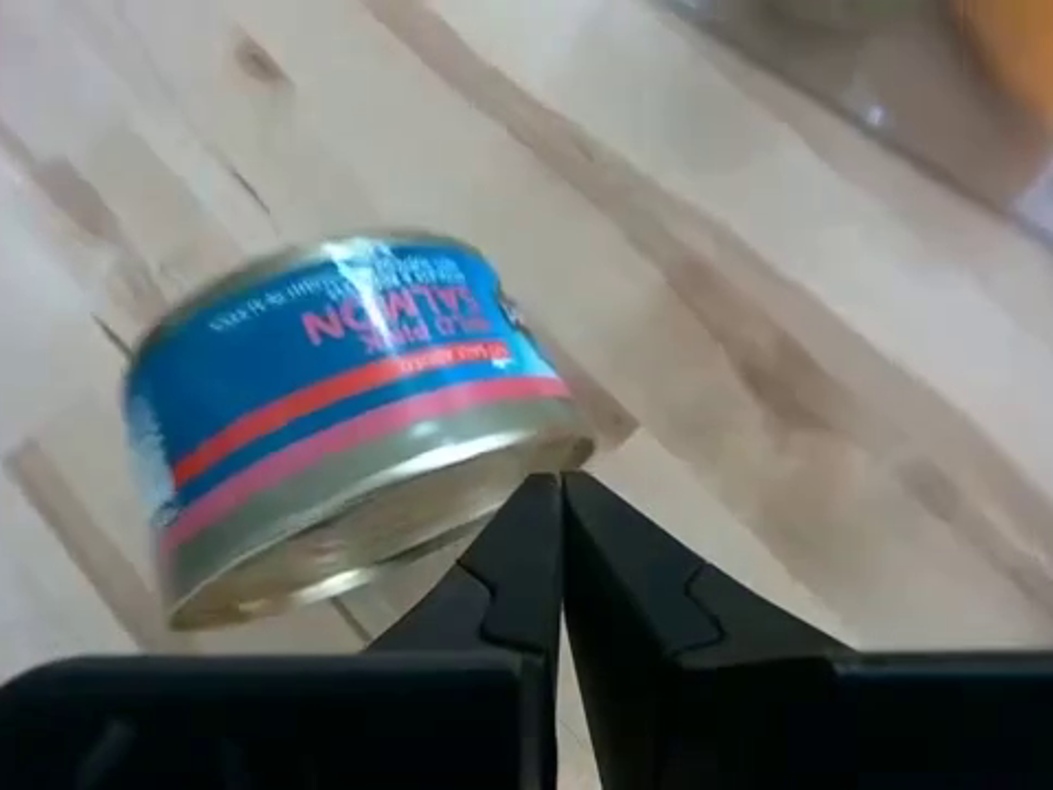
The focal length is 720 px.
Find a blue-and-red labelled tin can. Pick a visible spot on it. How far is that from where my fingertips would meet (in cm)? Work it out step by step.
Where the fingertips would meet: at (572, 509), depth: about 10.9 cm
Blue-and-red labelled tin can: at (347, 396), depth: about 10.4 cm
Forward = object depth - fingertip depth = 10.4 - 10.9 = -0.5 cm
Right of the fingertips: about -3.3 cm
Down from the fingertips: about -1.7 cm
Distance = sqrt(forward^2 + right^2 + down^2) = sqrt((-0.5)^2 + (-3.3)^2 + (-1.7)^2) = 3.7 cm
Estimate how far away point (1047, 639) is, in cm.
16.5
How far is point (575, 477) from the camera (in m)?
0.10
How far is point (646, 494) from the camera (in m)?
0.18
